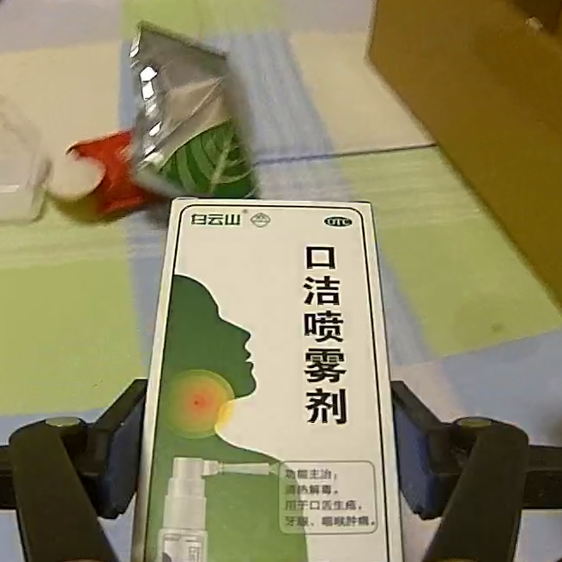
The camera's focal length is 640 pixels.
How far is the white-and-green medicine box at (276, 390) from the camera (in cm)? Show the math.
True span ~ 5.3 cm
Edge pixels: (146, 395), (391, 387)
Apparent span = sqrt((391 - 146)**2 + (395 - 387)**2) = 245 px
Depth = focal length * true span / apparent span = 640 * 5.3 / 245 = 13.8 cm
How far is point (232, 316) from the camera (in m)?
0.148
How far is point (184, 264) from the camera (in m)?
0.157
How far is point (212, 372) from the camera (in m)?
0.138
